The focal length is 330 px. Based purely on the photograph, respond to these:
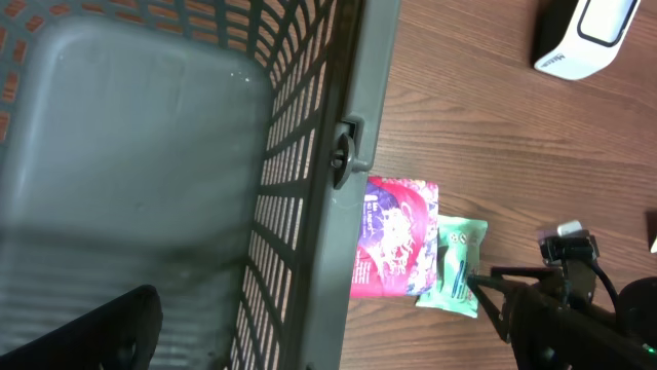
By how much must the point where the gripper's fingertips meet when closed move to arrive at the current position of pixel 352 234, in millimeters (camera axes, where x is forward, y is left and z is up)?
(42, -10, 14)

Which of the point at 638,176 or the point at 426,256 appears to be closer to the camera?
the point at 426,256

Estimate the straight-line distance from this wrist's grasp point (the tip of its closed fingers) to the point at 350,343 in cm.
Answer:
36.1

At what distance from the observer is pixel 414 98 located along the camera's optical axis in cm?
44.5

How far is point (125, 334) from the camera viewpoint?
0.269ft

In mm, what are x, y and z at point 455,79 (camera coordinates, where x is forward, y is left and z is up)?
(460, -173, 147)

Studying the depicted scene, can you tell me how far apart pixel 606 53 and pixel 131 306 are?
593 millimetres

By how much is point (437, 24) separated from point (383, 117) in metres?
0.157

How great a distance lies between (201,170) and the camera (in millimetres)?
370

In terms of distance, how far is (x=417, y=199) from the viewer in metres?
0.383

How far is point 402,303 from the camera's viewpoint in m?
0.433

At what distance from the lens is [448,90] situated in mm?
457

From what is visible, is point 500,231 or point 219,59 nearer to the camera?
point 219,59

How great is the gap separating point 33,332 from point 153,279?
0.120 metres

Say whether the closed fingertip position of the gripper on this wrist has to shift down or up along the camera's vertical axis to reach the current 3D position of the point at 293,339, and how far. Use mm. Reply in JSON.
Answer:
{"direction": "down", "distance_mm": 33}

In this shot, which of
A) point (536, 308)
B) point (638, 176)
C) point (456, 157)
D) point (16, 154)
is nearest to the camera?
point (536, 308)

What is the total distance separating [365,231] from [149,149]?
0.251m

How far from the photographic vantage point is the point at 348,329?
0.416 meters

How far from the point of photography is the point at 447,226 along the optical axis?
1.414 feet

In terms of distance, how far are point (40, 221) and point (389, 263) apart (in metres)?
0.363

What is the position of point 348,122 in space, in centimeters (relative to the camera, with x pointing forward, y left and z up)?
(13.5, -0.7, 2.6)

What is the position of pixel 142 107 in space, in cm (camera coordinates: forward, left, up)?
(35.8, 20.4, 8.5)

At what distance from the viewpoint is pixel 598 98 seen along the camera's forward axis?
1.695 ft

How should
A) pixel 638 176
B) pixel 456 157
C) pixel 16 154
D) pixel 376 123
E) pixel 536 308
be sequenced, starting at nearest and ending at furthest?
pixel 536 308 → pixel 376 123 → pixel 16 154 → pixel 456 157 → pixel 638 176

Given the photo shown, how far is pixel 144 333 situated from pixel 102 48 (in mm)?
374

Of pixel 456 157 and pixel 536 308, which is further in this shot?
pixel 456 157

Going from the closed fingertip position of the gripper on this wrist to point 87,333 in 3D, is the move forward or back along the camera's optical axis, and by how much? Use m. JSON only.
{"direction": "back", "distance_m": 0.025}
